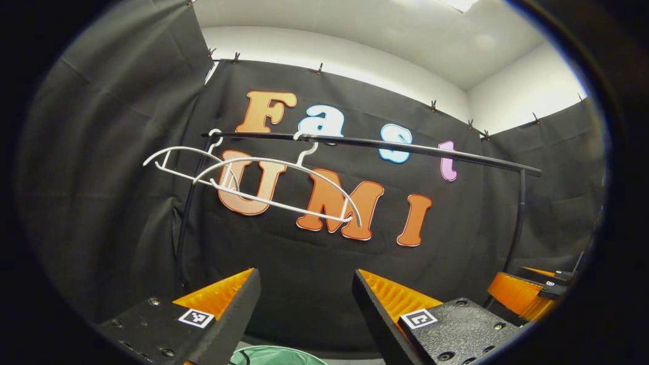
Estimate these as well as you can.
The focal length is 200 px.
Prompt: Find the depth of the spot at pixel <188, 127>. Answer in millimeters. Roughly is fine. Digits only.
Response: 862

Prompt: How far would I have to move to get from the spot at pixel <188, 127> to the spot at pixel <364, 170> in a straight line, in millimeters? Roughly is fine. Digits only.
Response: 987

Prompt: Which is at a greater distance from the camera, the spot at pixel <220, 83> or the spot at pixel <292, 136>?
Response: spot at pixel <220, 83>

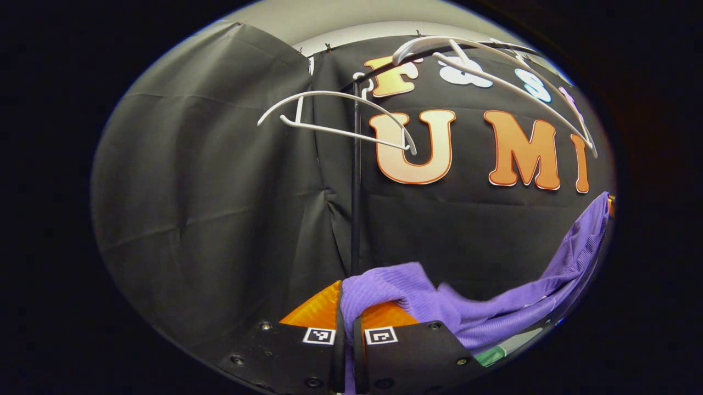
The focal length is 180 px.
Prompt: Find the depth of the spot at pixel <316, 230>. Answer in millimeters. Roughly is fine. Digits only.
Response: 691

Prompt: How far would I have to move to get from the spot at pixel <245, 207> to the spot at pixel <316, 230> in a straight line, in millimeters? Roughly is fine. Digits only.
Response: 310

Prompt: Which is at a greater distance from the camera, the spot at pixel <319, 191> or the spot at pixel <449, 206>?
Response: spot at pixel <319, 191>

